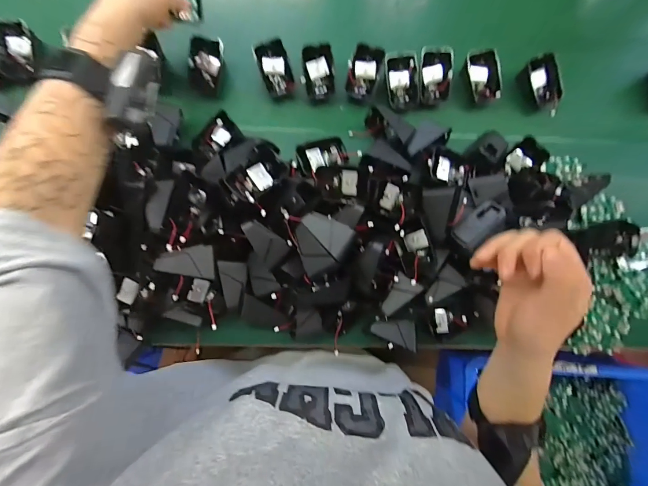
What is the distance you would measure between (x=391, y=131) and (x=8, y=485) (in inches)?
18.27

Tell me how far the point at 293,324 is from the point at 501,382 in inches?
9.04

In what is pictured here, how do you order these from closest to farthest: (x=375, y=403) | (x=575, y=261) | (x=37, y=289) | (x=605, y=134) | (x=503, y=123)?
(x=37, y=289) → (x=575, y=261) → (x=375, y=403) → (x=503, y=123) → (x=605, y=134)

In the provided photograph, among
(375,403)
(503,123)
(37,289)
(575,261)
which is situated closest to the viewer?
(37,289)

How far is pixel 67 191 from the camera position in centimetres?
26.5

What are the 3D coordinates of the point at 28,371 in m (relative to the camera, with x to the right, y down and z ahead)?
(-0.165, 0.072, 0.184)

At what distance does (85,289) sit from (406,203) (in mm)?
342

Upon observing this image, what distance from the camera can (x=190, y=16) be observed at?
420 millimetres

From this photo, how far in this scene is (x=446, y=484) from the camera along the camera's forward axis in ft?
0.749

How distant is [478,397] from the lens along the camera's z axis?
0.351m

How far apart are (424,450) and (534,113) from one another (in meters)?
0.492

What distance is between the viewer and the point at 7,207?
23.2cm

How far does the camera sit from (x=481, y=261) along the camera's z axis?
29.6 centimetres

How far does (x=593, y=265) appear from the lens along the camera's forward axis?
1.519ft

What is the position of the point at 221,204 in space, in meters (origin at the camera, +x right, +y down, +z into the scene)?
(-0.118, -0.044, 0.379)

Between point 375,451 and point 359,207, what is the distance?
0.251 metres

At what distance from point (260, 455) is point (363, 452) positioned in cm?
7.5

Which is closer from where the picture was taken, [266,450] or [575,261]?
[266,450]

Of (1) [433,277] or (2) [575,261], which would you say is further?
(1) [433,277]

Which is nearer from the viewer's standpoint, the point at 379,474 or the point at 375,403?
the point at 379,474

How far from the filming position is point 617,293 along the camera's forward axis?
1.518 ft

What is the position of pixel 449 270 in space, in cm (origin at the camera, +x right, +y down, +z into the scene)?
(15.9, 3.5, 41.8)

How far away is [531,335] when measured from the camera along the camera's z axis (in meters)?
0.283
